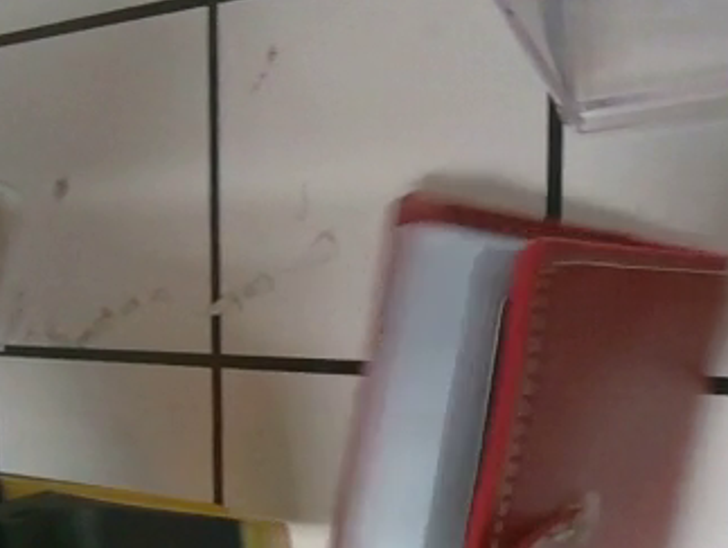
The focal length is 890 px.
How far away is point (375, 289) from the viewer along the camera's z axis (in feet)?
0.745

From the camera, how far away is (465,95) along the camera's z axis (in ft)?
0.708

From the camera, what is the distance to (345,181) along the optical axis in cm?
23.3

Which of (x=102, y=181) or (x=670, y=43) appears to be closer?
(x=670, y=43)

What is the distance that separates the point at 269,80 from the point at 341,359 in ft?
0.253

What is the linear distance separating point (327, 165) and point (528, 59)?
58mm

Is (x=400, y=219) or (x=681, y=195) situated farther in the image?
(x=400, y=219)

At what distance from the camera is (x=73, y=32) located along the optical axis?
0.942ft

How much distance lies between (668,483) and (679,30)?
95 millimetres

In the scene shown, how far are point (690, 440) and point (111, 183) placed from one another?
0.184 metres

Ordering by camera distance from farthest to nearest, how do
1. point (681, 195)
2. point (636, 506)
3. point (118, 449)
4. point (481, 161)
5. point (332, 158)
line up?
point (118, 449), point (332, 158), point (481, 161), point (681, 195), point (636, 506)

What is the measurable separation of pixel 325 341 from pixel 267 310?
21mm

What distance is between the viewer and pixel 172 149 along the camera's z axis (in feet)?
0.869

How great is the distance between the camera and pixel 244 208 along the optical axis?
250mm

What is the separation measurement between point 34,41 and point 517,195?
0.567 ft

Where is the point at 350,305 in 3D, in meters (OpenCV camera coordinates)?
(-0.003, 0.008, 0.231)

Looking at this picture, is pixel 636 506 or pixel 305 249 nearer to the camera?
pixel 636 506

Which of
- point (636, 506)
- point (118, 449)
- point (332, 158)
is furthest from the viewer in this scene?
point (118, 449)

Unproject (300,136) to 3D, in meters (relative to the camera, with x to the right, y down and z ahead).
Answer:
(-0.016, -0.035, 0.241)

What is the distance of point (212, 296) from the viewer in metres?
0.256

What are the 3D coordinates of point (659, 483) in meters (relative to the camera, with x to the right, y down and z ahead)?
(0.060, 0.042, 0.174)

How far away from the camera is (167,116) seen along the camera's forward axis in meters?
0.266

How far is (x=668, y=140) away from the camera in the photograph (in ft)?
0.623
